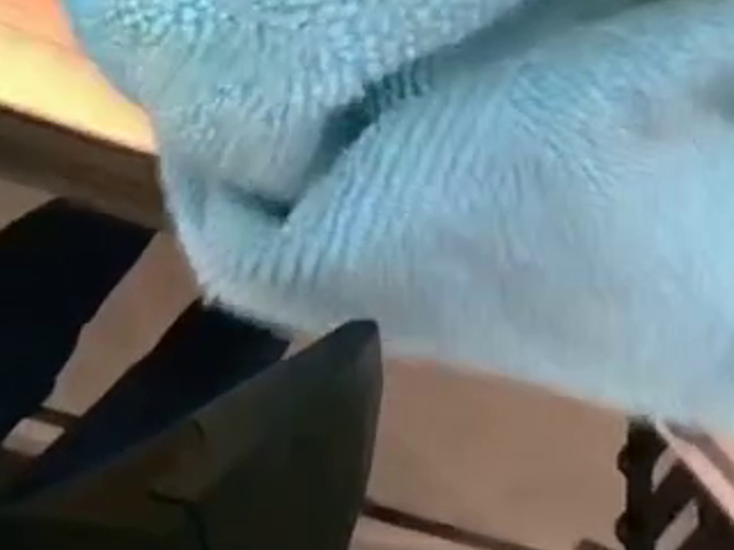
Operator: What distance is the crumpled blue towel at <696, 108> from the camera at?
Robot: 4.1 in.
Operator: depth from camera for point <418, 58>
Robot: 4.0 in.
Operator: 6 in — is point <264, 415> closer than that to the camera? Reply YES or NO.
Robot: YES.
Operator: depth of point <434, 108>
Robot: 4.1 in.
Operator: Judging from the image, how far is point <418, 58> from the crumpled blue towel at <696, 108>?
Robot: 1.7 in.
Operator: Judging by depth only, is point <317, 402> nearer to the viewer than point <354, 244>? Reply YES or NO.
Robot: YES.
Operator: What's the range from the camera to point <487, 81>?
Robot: 4.1 in.
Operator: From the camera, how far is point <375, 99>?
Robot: 4.2 in.
